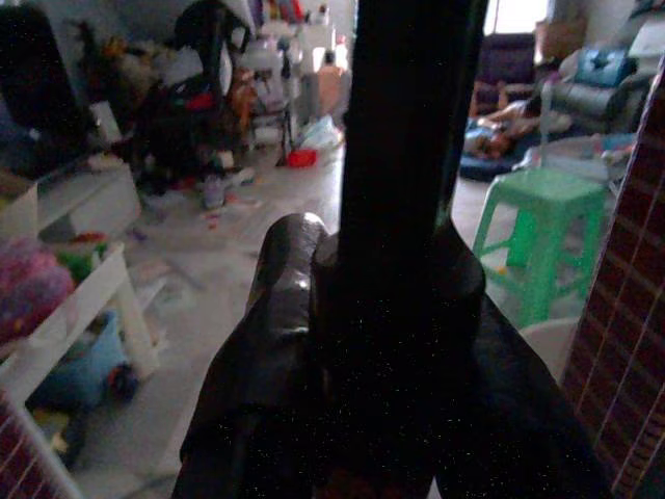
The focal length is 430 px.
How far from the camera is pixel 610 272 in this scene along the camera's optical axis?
0.54m

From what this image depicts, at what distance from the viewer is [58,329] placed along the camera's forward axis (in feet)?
2.69

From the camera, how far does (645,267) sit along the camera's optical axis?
47.7 centimetres

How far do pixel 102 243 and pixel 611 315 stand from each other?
1.08m

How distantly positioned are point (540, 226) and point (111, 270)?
112.9 cm

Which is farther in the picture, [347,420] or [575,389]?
[575,389]

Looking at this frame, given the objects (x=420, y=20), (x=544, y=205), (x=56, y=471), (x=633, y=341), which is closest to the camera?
(x=420, y=20)

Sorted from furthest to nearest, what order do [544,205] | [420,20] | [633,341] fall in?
[544,205]
[633,341]
[420,20]

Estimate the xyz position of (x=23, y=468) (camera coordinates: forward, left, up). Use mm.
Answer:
(667, 491, -346)

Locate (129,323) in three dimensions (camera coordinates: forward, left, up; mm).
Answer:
(1109, 542, -199)

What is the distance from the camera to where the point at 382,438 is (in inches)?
2.54

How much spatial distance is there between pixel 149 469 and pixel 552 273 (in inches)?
44.91

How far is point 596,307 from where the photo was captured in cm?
56.9

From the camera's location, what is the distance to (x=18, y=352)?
733mm

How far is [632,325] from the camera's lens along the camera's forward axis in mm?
502

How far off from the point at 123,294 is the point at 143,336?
5.73 inches

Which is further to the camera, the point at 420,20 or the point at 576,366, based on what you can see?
the point at 576,366

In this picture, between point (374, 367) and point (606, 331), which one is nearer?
point (374, 367)

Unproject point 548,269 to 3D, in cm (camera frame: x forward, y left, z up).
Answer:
(119.7, -59.9, -6.1)

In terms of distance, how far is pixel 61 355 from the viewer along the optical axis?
83.7cm

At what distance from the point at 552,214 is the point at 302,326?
123.4 cm

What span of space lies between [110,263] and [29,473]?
46.0cm

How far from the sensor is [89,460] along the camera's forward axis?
96.4 cm
